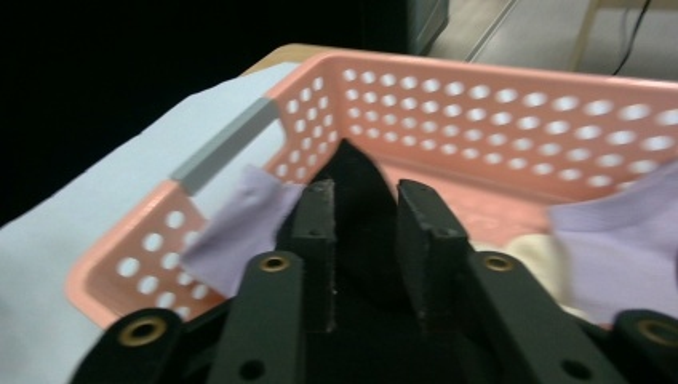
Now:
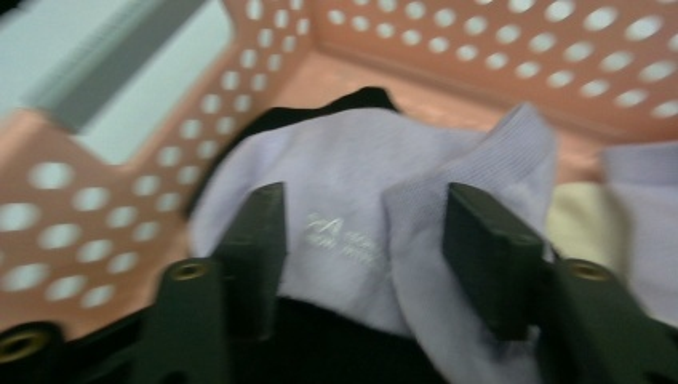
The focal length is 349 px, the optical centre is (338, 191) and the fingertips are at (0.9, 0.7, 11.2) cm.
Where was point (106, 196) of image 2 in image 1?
[199, 238]
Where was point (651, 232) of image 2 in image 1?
[585, 264]
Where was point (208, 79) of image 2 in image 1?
[267, 168]
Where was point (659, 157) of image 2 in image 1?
[589, 210]
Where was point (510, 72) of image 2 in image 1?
[481, 160]
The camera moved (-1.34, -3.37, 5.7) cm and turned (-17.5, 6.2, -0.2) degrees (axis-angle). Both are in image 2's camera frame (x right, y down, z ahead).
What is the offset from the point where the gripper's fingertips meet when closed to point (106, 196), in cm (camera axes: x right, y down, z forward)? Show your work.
In image 1: (199, 238)
Lens distortion: small
Corrected for the turn = (199, 238) rotated by (17.5, -6.2, 0.2) degrees = (152, 129)
Parallax in y = 129 - 196 = -67 px
Pixels from centre = 129 - 191 = -62 px
Depth = (focal length * move down - pixels from centre * move ahead) / parallax = (349 * (-3.37) - (-62) * 5.7) / (-67) = (-1176.13 - (-353.4)) / (-67) = -822.73 / (-67) = 12.3 cm
Right of the camera = (x - centre x) * depth / focal length = (106 - 338) * 12.3 / 349 = -8.2 cm
Down from the camera = (y - centre y) * depth / focal length = (196 - 191) * 12.3 / 349 = 0.2 cm
From the fingertips = (right, down, depth) - fingertips = (-8.2, 0.2, 12.3) - (0.9, 0.7, 11.2) = (-9.1, -0.5, 1.1) cm
Would the fingertips close on that exact spot? no
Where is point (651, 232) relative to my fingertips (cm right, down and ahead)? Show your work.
In image 1: (585, 264)
Lens distortion: small
Corrected for the turn = (585, 264) rotated by (17.5, -6.2, 0.2) degrees = (529, 156)
Parallax in x = 529 - 651 = -122 px
Pixels from centre = 529 - 338 = 191 px
Depth = (focal length * move right - pixels from centre * move ahead) / parallax = (349 * (-1.34) - 191 * 5.7) / (-122) = (-467.66 - 1088.7) / (-122) = -1556.36 / (-122) = 12.8 cm
Right of the camera = (x - centre x) * depth / focal length = (651 - 338) * 12.8 / 349 = 11.5 cm
Down from the camera = (y - centre y) * depth / focal length = (232 - 191) * 12.8 / 349 = 1.5 cm
From the fingertips = (right, down, depth) - fingertips = (11.5, 1.5, 12.8) - (0.9, 0.7, 11.2) = (10.6, 0.8, 1.6) cm
Would the fingertips close on that exact spot? no
